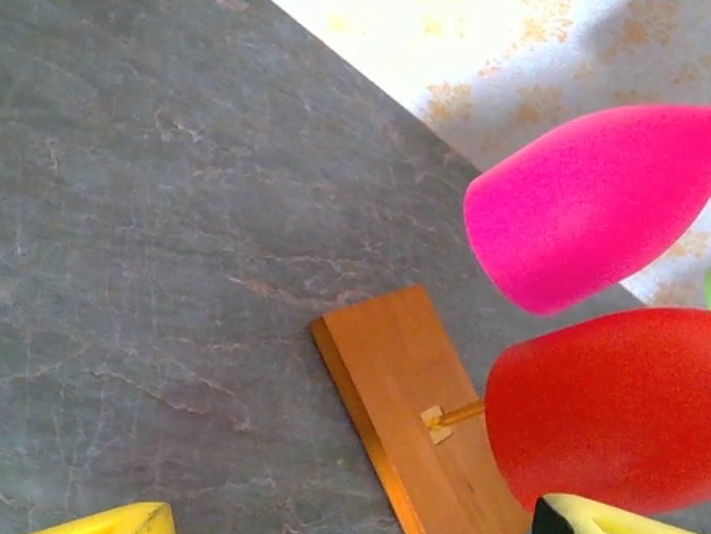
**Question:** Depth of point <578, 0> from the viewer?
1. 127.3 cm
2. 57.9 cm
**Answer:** 2

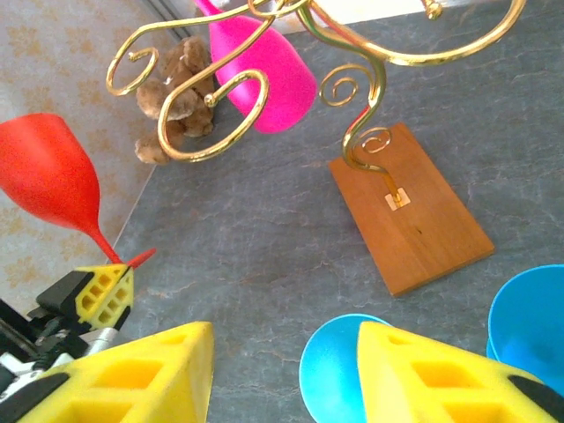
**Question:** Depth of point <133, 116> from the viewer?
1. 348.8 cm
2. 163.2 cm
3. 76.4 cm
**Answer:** 3

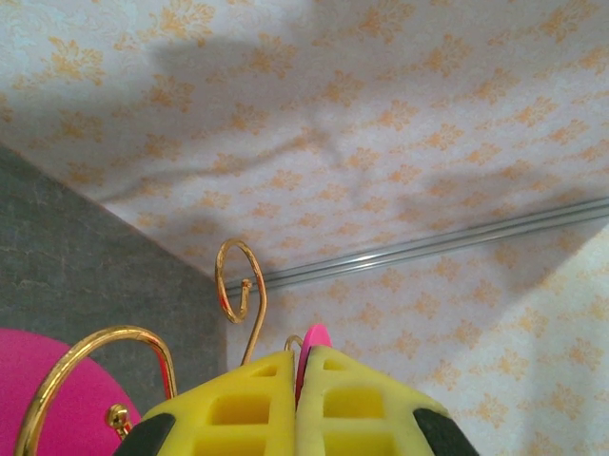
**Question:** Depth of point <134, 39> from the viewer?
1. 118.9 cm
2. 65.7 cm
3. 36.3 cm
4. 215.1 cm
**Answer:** 3

